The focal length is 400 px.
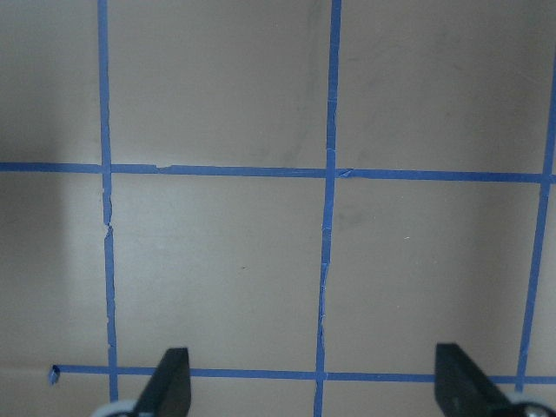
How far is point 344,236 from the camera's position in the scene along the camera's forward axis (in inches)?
17.66

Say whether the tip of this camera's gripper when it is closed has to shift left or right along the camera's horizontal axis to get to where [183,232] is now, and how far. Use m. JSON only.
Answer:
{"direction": "left", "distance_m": 0.118}

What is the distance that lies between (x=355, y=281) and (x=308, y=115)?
0.191 metres

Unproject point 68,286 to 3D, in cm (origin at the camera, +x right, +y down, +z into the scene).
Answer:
(-23.9, 8.7, 45.6)

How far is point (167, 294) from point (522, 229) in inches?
15.92

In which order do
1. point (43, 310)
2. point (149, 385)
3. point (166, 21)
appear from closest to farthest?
1. point (149, 385)
2. point (166, 21)
3. point (43, 310)

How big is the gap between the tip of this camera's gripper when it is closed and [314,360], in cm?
33.2

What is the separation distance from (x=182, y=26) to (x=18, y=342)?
1.321 feet

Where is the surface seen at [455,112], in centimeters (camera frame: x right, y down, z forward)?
(18.8, -10.4, 42.9)

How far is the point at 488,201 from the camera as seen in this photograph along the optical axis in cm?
44.2

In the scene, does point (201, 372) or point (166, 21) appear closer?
point (166, 21)

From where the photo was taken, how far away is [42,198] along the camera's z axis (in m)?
0.442

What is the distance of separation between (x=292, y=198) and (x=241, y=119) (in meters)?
0.101

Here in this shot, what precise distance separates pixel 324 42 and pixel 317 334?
1.053ft

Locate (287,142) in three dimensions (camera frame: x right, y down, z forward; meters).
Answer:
(0.009, -0.073, 0.434)

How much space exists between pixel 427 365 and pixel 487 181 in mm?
222

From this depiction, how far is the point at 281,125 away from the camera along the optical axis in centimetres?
43.1

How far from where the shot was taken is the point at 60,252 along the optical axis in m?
0.450

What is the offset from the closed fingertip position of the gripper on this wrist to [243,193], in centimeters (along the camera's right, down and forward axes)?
(-5.1, -7.6, 28.2)

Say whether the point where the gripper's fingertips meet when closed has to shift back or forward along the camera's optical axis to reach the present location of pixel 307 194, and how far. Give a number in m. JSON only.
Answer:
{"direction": "forward", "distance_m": 0.282}

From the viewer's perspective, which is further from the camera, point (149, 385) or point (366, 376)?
point (366, 376)

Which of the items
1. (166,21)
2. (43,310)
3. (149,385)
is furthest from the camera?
(43,310)

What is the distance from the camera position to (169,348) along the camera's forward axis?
1.531 feet

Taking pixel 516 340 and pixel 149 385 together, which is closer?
pixel 149 385

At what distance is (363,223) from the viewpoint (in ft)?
1.465

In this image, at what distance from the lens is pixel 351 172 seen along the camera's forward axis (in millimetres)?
438

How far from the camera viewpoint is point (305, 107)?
42.8cm
